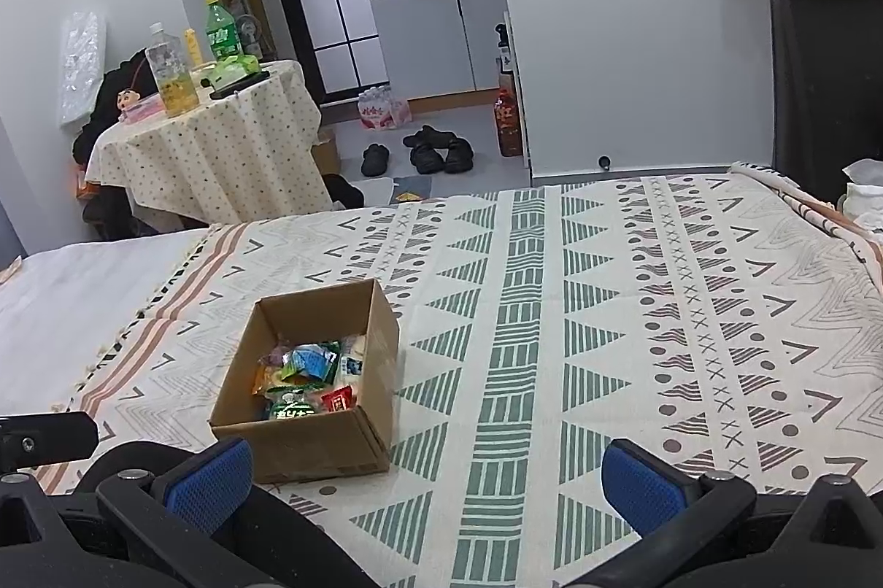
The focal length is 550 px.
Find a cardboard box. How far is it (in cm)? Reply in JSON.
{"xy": [335, 443], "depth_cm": 45.8}
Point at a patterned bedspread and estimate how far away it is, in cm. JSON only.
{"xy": [687, 318], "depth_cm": 56.7}
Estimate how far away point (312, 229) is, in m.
0.980
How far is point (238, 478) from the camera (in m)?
0.116
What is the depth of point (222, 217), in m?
1.142
